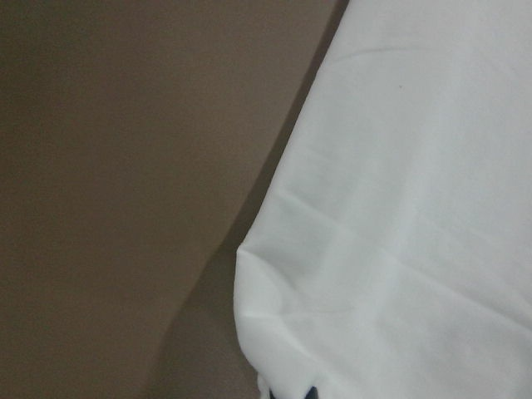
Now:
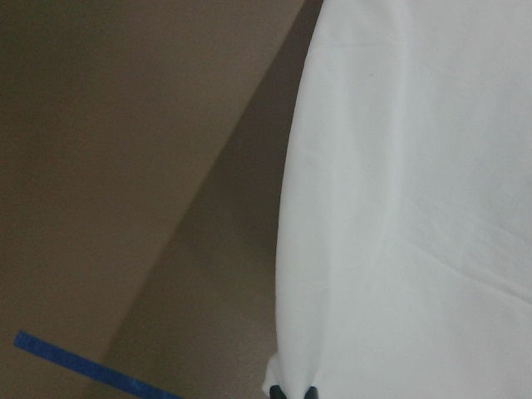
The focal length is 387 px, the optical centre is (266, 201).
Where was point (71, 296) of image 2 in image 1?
[19, 388]
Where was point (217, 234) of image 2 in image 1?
[213, 306]
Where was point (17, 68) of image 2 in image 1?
out of view
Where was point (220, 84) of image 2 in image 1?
[221, 115]
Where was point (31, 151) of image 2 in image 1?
out of view
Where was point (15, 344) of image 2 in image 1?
out of view
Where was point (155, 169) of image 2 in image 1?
[134, 223]
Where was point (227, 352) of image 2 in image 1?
out of view
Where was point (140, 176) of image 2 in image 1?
[115, 232]
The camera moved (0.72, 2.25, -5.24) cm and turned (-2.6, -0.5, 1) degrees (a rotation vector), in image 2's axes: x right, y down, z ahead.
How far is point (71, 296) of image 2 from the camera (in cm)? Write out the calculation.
Match in image 1: (19, 388)
Lens distortion: small
With the camera's turn undone = (19, 388) rotated by (2.6, 0.5, -1) degrees = (32, 370)
Disparity in y = 370 − 296 = 74 px
Pixels from centre = 370 − 201 = 169 px
Depth = (focal length × move down − pixels from centre × move ahead) ÷ disparity = (387 × 2.25 − 169 × (-5.24)) ÷ 74 = (870.75 − (-885.56)) ÷ 74 = 1756.31 ÷ 74 = 23.7 cm
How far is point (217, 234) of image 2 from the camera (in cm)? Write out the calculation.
Match in image 1: (213, 306)
Lens distortion: small
With the camera's turn undone = (213, 306) rotated by (2.6, 0.5, -1) degrees = (219, 288)
Disparity in y = 288 − 234 = 54 px
Pixels from centre = 288 − 201 = 87 px
Depth = (focal length × move down − pixels from centre × move ahead) ÷ disparity = (387 × 2.25 − 87 × (-5.24)) ÷ 54 = (870.75 − (-455.88)) ÷ 54 = 1326.63 ÷ 54 = 24.6 cm
